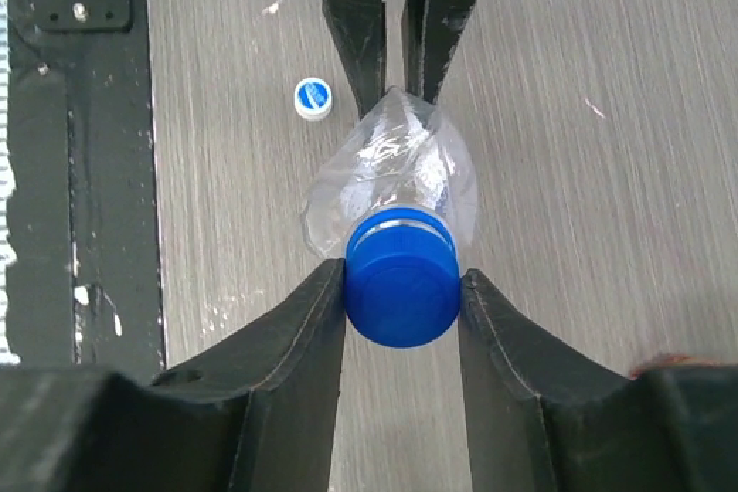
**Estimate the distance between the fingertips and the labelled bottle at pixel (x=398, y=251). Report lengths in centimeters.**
~1.9cm

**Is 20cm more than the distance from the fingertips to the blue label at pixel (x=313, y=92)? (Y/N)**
N

